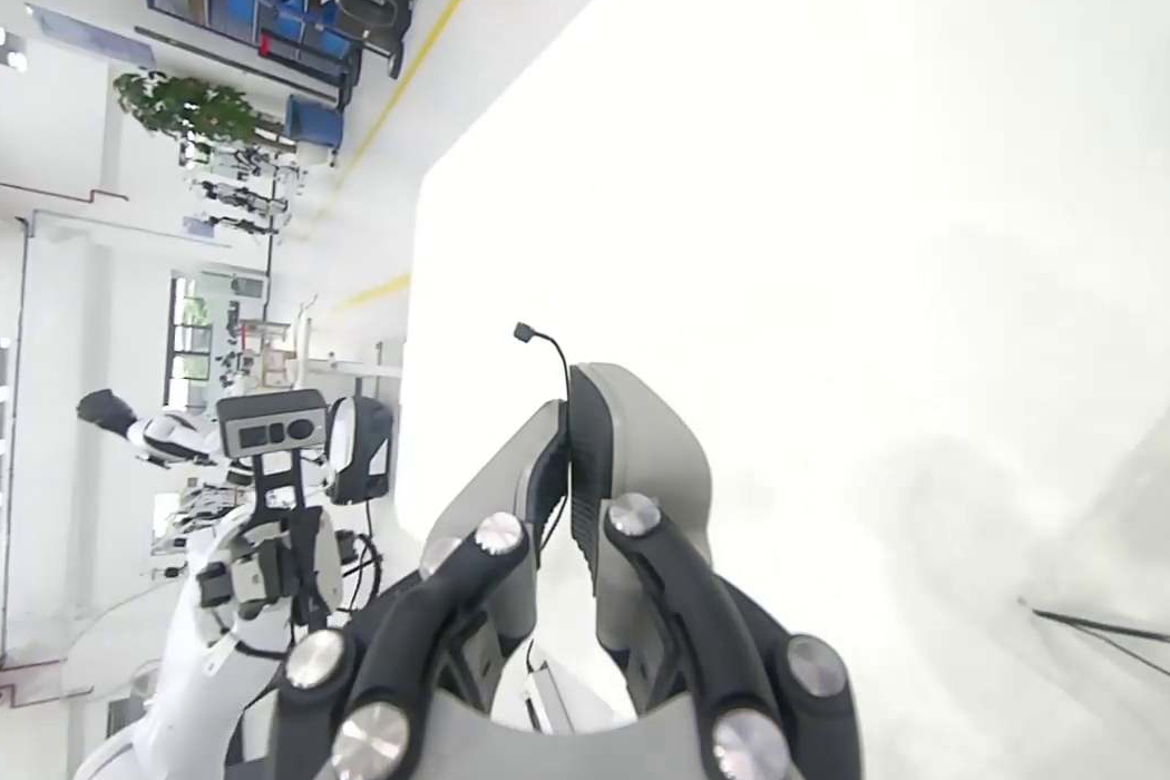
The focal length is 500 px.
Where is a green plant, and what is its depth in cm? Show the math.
Pixel: (168, 104)
Endpoints: (189, 137), (199, 79)
Size in pixels = sqrt((199 - 189)**2 + (137 - 79)**2) = 59 px
Physical size ~ 50.0 cm
Distance from the camera = focal length * physical size / size in pixels = 500 * 50.0 / 59 = 423.7 cm
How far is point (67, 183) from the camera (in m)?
5.029
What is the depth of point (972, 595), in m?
0.193
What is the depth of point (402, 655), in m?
0.067
